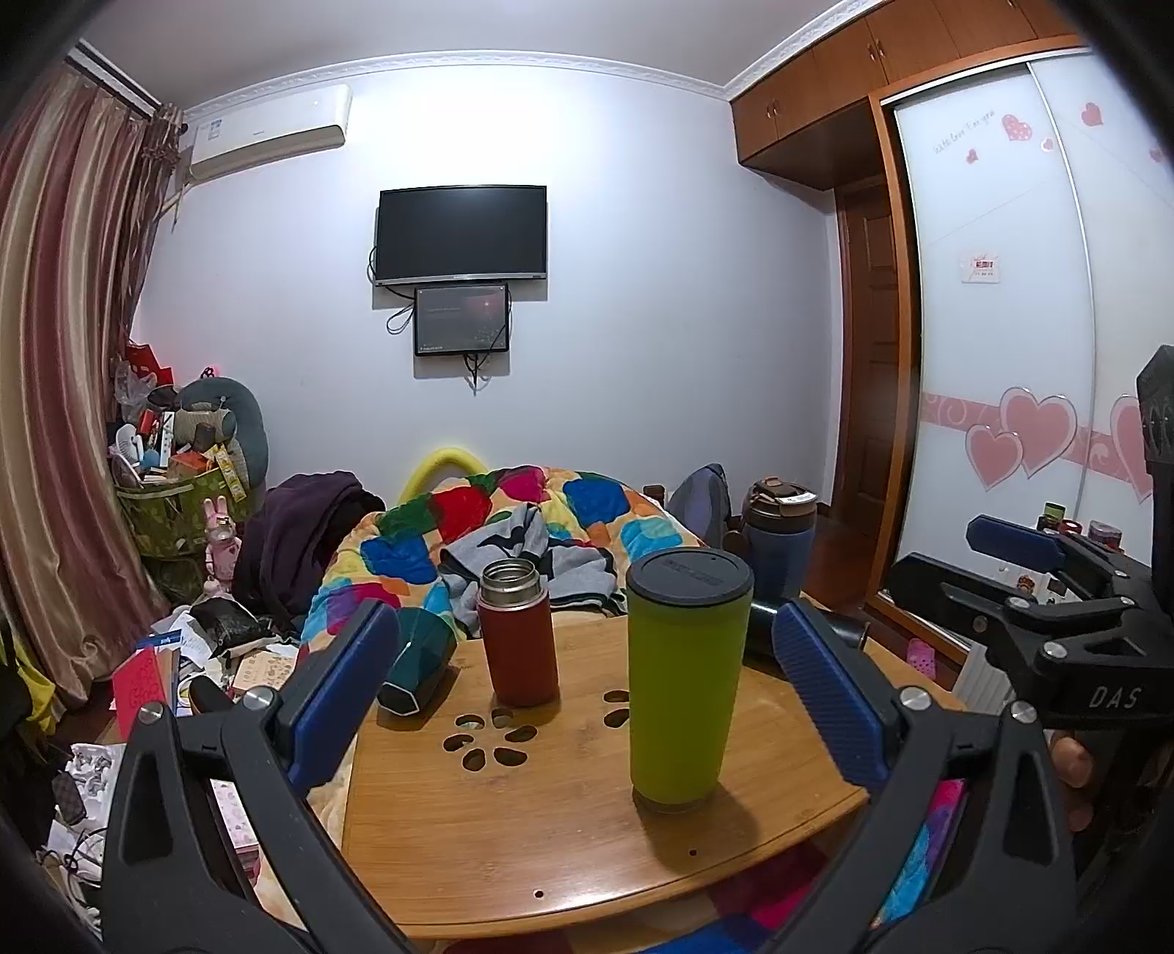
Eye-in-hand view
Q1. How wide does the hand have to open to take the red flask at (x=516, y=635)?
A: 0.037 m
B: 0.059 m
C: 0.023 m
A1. B

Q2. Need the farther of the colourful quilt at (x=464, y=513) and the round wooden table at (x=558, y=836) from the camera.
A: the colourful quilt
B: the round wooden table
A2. A

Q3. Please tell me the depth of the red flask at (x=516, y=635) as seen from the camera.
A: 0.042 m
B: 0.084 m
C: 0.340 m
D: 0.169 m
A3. C

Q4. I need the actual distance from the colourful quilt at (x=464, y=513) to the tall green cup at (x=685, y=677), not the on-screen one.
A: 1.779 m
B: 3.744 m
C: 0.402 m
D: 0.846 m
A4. D

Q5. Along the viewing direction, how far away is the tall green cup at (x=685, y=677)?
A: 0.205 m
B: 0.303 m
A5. A

